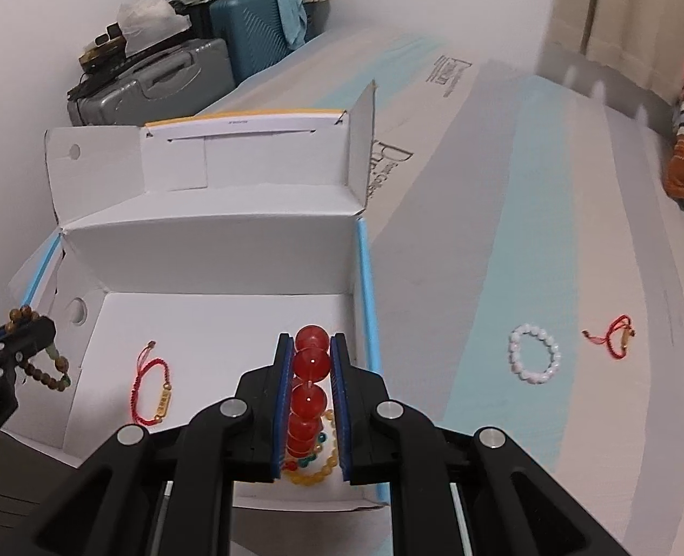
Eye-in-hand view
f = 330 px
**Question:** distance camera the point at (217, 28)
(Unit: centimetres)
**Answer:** Around 72.2 centimetres

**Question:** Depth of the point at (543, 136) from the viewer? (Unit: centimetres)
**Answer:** Around 63.4 centimetres

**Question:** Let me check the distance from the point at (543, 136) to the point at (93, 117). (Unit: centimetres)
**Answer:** Around 104.8 centimetres

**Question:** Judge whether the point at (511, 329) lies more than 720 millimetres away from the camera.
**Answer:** No

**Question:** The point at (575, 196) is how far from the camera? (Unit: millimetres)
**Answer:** Around 513 millimetres

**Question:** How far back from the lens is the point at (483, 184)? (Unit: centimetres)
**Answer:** Around 51.2 centimetres

